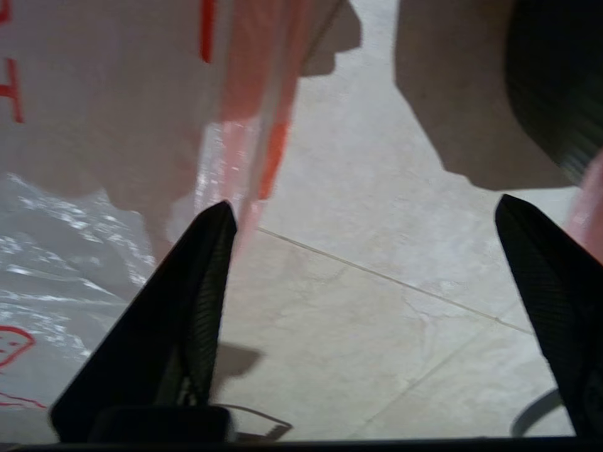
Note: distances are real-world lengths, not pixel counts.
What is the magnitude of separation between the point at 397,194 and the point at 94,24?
0.617ft

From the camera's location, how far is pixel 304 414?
476mm

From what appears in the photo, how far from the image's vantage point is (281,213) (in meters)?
0.268

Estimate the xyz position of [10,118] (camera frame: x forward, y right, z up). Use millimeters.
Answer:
(207, -141, 52)

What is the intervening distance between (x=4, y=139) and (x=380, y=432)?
53.6 centimetres

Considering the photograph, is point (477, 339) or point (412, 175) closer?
point (412, 175)

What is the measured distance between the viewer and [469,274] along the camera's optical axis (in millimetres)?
336

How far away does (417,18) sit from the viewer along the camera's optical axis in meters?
0.193

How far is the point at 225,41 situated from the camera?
0.633 feet

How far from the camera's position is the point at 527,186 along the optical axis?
0.904 ft

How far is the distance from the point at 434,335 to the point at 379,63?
286 mm

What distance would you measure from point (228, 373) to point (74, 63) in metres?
0.299

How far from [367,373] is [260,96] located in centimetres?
32.6

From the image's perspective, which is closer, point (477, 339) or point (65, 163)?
point (65, 163)

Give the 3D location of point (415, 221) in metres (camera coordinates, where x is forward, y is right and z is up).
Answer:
(0.287, 0.082, 0.003)

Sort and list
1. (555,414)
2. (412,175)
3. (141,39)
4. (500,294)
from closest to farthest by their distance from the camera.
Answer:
(141,39), (412,175), (500,294), (555,414)

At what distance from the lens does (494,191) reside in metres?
0.274

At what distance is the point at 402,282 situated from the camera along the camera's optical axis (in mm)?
332

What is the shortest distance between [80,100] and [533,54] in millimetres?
228

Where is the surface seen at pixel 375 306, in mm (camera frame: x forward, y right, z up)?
(351, 65, -70)

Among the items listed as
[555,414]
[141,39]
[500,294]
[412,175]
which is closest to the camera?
[141,39]

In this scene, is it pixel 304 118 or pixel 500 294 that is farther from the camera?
pixel 500 294

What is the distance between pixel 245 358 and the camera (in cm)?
38.1
